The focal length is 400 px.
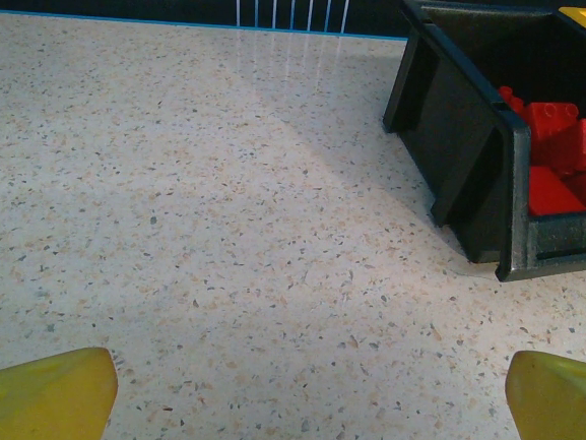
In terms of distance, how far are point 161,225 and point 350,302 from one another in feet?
0.350

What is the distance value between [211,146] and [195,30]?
17.4cm

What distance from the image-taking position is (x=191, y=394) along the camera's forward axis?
0.156 metres

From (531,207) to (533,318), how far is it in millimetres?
56

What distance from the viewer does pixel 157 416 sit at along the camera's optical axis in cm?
14.9

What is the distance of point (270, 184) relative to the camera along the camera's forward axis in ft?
0.789

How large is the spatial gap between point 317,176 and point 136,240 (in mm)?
112

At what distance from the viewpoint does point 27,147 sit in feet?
0.799

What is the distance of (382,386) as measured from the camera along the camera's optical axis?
164mm

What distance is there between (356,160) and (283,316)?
12.7cm

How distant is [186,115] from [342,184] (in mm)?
122

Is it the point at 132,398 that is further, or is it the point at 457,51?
the point at 457,51

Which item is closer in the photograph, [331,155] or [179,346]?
[179,346]

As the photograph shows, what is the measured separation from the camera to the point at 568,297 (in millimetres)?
203

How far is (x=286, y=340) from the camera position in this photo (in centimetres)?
17.4

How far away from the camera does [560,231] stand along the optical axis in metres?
0.176

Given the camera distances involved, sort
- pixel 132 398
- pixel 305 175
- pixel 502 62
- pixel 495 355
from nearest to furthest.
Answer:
1. pixel 132 398
2. pixel 495 355
3. pixel 305 175
4. pixel 502 62

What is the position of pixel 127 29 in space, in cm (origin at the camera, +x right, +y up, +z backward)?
(-14.8, 17.0, -35.9)

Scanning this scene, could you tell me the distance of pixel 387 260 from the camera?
20.9 cm

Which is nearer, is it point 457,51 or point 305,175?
point 457,51

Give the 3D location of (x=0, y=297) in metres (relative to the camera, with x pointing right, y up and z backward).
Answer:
(-0.130, -0.034, -0.176)

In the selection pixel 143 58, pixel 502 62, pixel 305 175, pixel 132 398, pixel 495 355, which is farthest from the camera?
pixel 143 58

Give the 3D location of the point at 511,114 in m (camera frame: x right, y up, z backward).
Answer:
(0.095, 0.046, -0.168)
